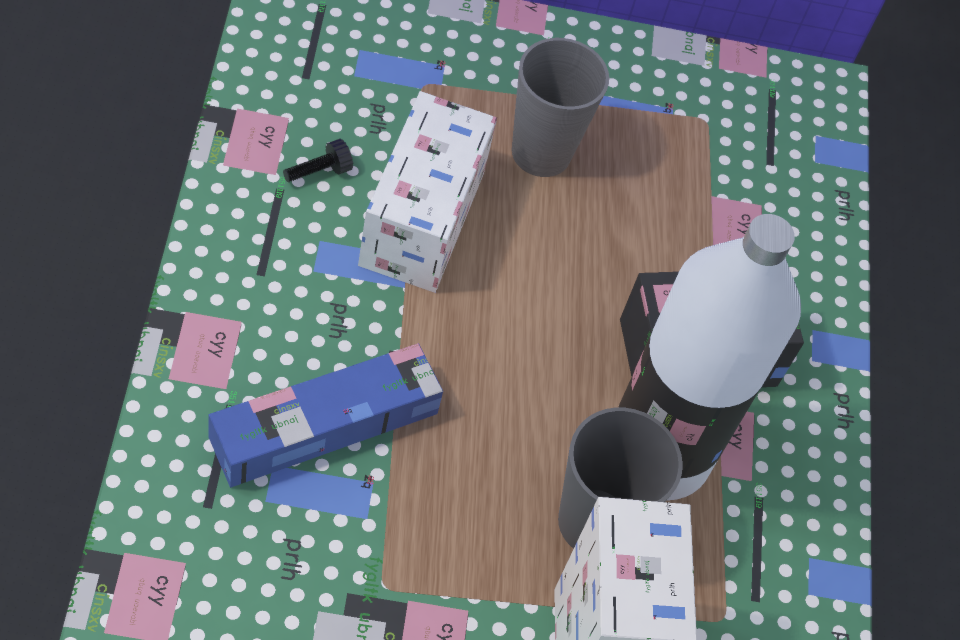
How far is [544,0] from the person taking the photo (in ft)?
5.448

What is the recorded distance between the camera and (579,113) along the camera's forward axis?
1.371 m

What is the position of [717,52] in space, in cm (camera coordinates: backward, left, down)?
(-156.5, -22.3, -25.1)

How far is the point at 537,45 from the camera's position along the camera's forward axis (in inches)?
54.81

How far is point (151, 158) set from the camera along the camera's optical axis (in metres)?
2.220

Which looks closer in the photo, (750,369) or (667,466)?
(750,369)

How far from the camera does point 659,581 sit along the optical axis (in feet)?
3.590

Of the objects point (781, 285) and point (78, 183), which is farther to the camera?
point (78, 183)

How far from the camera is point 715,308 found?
110.6 cm

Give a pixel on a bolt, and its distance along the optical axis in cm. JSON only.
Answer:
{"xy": [332, 159], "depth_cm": 141.6}

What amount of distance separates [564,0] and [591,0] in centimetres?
2.7

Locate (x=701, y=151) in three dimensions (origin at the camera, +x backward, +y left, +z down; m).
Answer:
(-1.500, -0.199, -0.152)

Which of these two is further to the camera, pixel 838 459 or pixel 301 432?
pixel 838 459

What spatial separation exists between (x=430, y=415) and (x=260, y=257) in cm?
19.9

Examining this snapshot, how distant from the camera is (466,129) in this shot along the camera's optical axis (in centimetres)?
137.3

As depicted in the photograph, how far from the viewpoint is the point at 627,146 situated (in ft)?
4.891

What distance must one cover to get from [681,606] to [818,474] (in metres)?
0.300

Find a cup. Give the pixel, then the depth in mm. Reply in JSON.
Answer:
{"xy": [561, 84], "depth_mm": 1438}

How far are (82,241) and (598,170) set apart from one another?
2.976ft
